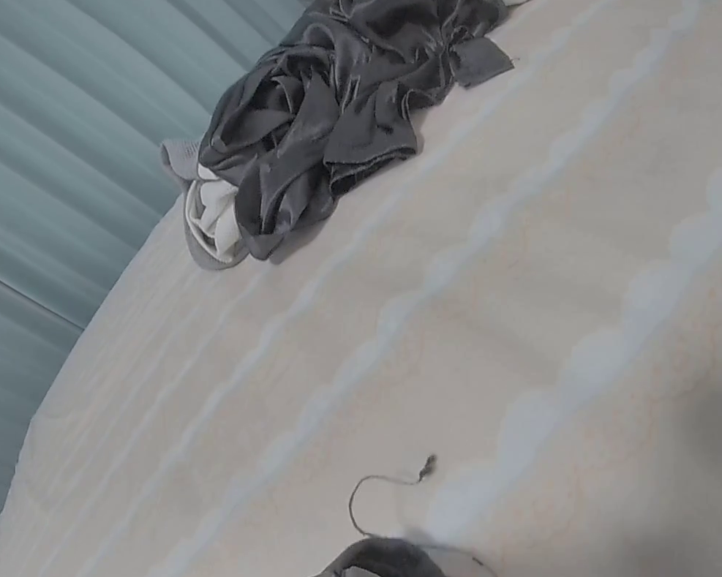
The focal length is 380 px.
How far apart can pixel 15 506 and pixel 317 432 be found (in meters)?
0.97

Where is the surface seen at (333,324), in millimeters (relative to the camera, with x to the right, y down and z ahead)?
(-14, 18, 192)

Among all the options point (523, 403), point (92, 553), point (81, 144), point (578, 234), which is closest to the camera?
point (523, 403)

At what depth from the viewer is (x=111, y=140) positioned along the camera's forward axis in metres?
1.22

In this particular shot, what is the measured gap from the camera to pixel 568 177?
0.15 m

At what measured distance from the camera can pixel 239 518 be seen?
5.79 inches

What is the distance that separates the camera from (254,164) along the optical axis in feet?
0.91

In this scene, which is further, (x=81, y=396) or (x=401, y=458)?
(x=81, y=396)

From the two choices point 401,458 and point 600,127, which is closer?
point 401,458

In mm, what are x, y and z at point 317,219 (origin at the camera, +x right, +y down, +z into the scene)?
(-30, -49, 269)

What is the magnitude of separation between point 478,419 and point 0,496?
270.2cm

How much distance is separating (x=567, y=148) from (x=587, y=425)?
13.1 cm

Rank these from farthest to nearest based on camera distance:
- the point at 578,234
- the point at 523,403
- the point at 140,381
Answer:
the point at 140,381, the point at 578,234, the point at 523,403

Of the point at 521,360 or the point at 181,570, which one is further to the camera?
the point at 181,570

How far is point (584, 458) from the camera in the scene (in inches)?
3.41

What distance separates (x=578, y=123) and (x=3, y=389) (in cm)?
214.3

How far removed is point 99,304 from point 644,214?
1.74m

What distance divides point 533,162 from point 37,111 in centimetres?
162.4

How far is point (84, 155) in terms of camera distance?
1192 mm

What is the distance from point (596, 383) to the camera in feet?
0.32

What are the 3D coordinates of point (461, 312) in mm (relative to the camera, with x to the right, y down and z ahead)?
(39, 8, 146)

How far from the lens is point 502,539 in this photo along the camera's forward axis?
85 millimetres

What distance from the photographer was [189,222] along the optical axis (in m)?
0.34
